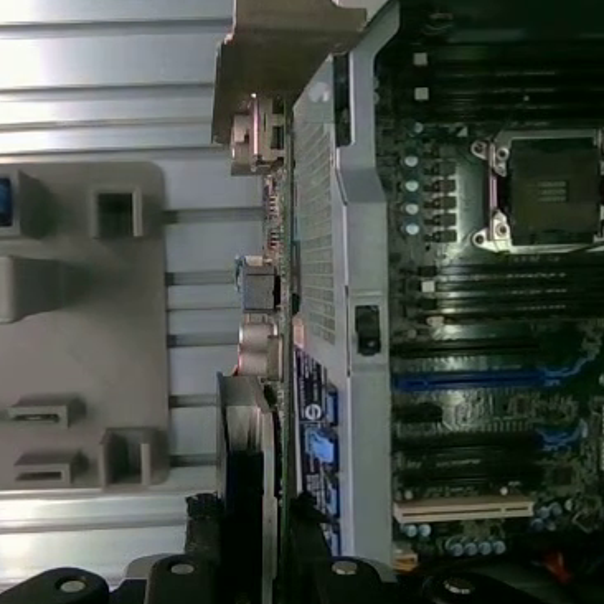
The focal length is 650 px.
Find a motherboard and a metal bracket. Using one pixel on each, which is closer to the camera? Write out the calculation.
Motherboard: pixel (566, 180), depth ≈ 40.1 cm
Metal bracket: pixel (287, 23), depth ≈ 11.7 cm
Compare the depths: 11.7 < 40.1
Closer: metal bracket
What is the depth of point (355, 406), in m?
0.26
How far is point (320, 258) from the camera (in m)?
0.31
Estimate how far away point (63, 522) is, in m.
0.43
